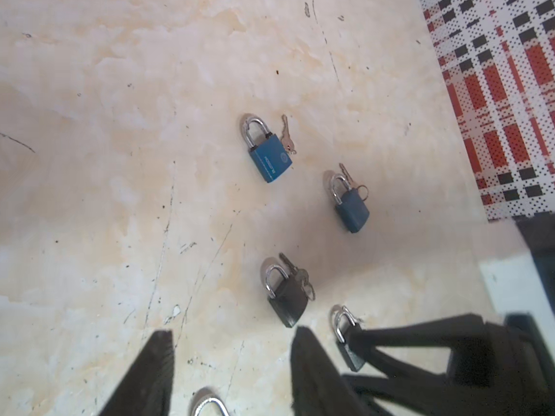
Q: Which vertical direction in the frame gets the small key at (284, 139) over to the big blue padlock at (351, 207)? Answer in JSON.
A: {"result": "down"}
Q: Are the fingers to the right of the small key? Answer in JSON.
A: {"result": false}
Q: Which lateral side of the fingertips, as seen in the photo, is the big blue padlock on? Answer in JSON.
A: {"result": "right"}
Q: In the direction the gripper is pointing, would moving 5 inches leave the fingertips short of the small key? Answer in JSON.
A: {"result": true}
